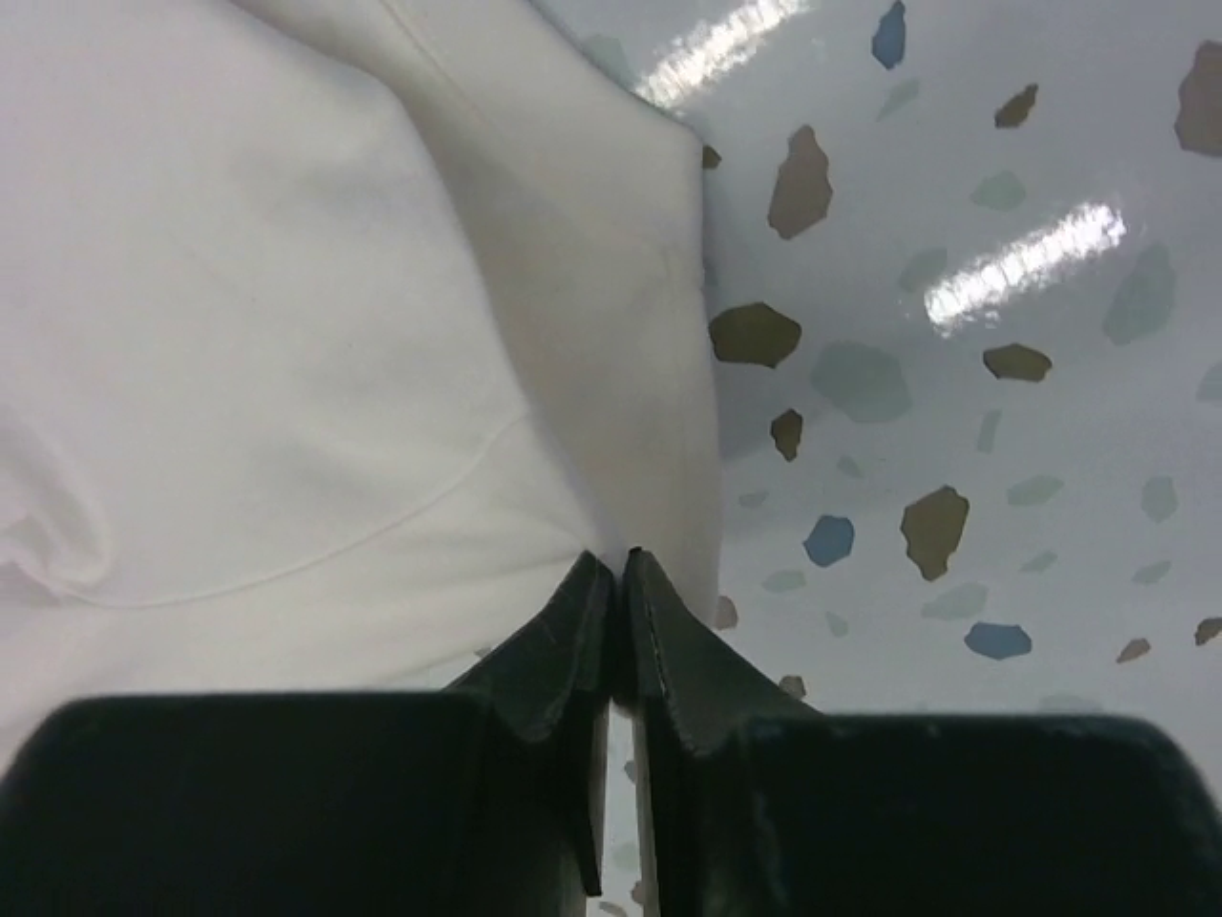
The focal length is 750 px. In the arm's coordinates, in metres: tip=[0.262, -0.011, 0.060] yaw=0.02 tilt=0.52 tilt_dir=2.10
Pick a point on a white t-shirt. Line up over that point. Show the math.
White t-shirt: pixel (306, 344)
Spot straight below the gripper: (673, 464)
Offset right in the image ≈ -0.098 m
Offset up in the image ≈ 0.027 m
Image right, in the arm's axes = (cos(yaw), sin(yaw)) = (cos(0.02), sin(0.02)) = (1.000, 0.020)
Image up, in the arm's axes = (-sin(yaw), cos(yaw)) = (-0.020, 1.000)
Move = offset right × image right + offset up × image up = -0.098 × (1.000, 0.020) + 0.027 × (-0.020, 1.000) = (-0.099, 0.025) m
New position = tip + move = (0.262, -0.011) + (-0.099, 0.025) = (0.163, 0.014) m
Length of the move = √((-0.099)² + 0.025²) = 0.102 m
Lined up already (within 0.02 m)? 0.102 ≥ 0.02, so no
